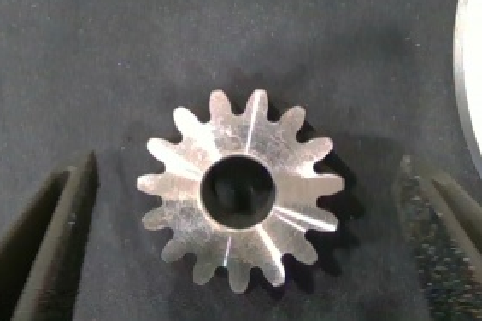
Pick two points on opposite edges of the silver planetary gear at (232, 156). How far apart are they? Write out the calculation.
True size ≈ 3.9 cm
Opposite edges: (219, 90), (256, 267)
Size in the image = √((256 - 219)² + (267 - 90)²) = 181 px
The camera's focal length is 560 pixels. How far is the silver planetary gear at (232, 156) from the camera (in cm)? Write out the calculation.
Depth = focal length · true size / size in the image = 560 · 3.9 / 181 = 12.1 cm
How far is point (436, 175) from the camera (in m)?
0.11
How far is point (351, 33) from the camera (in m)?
0.13
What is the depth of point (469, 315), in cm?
8.8
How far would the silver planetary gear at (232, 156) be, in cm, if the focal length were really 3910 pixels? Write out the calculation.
Depth = focal length · true size / size in the image = 3910 · 3.9 / 181 = 84.2 cm
